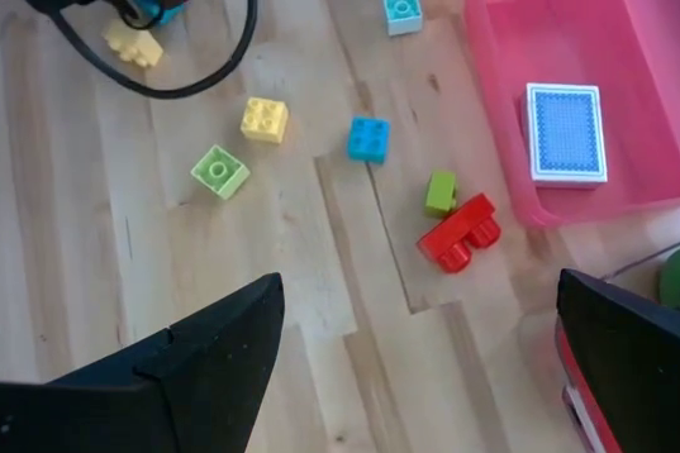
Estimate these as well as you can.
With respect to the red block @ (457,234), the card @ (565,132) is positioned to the right in the frame.
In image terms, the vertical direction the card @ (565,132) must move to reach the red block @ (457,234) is down.
